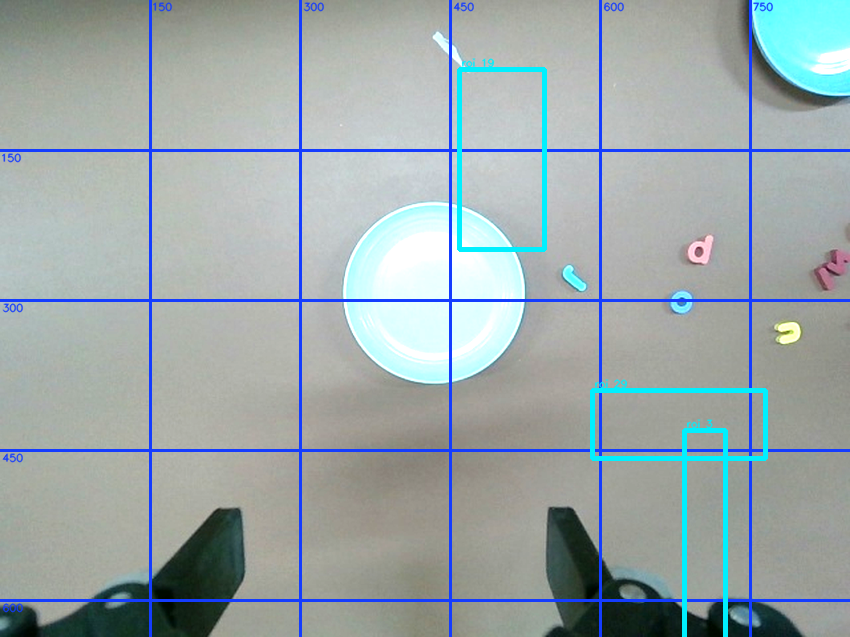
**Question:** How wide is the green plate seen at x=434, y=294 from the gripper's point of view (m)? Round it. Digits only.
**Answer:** 0.20

